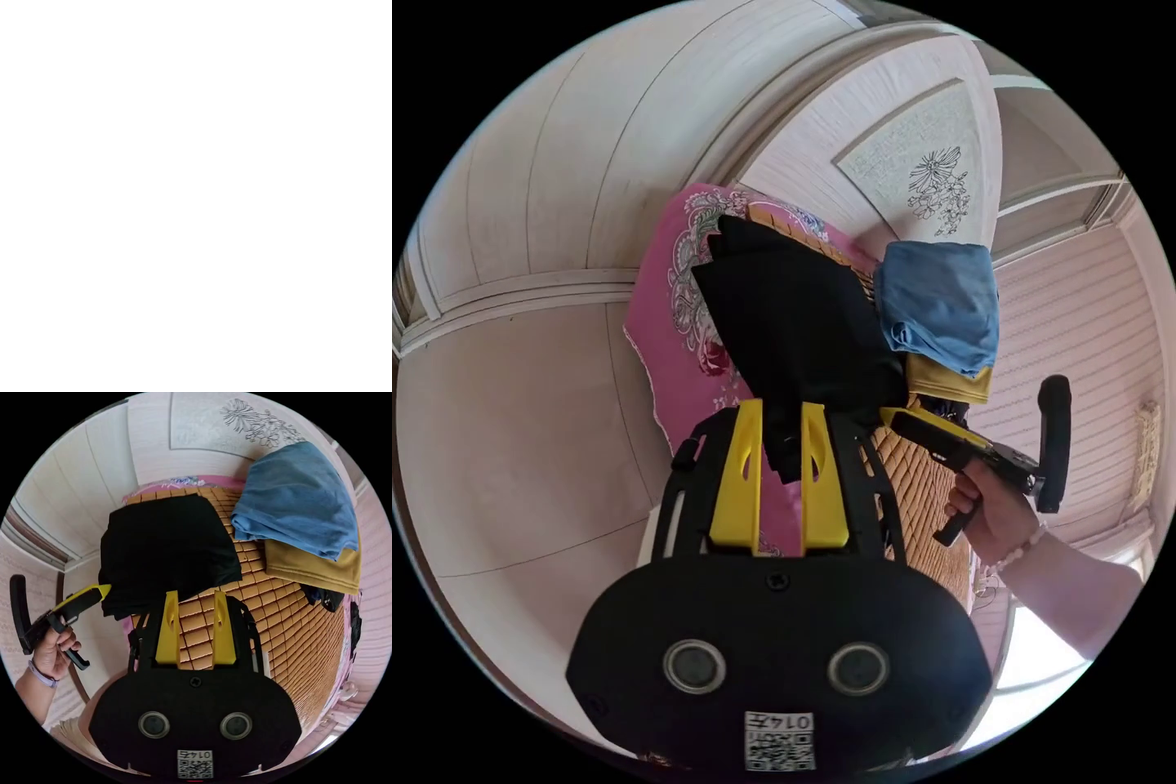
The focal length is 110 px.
Prompt: Quick check: how far is the pants at pixel 167,547 from point 263,614?
(a) 31.3 in
(b) 17.3 in
(c) 9.6 in
Response: (c)

Prompt: Depth reading at the bamboo mat at pixel 261,620?
(a) 8.6 in
(b) 35.2 in
(c) 17.4 in
(d) 4.2 in
Response: (a)

Prompt: I'd like to know the distance between point 142,554 and the bamboo mat at pixel 261,620.
(a) 6.3 in
(b) 11.0 in
(c) 32.9 in
(d) 19.0 in
Response: (b)

Prompt: Is it point 182,608 or point 297,605 that's farther from the camera?
(a) point 297,605
(b) point 182,608
Response: (a)

Prompt: From the camera, how far is the pants at pixel 167,547?
(a) 8.2 in
(b) 38.8 in
(c) 17.8 in
Response: (a)

Prompt: please estimate depth for point 142,554
(a) 4.1 in
(b) 7.9 in
Response: (b)

Prompt: If I'm looking through this camera, how far away is point 204,533?
(a) 8.7 in
(b) 4.0 in
Response: (a)

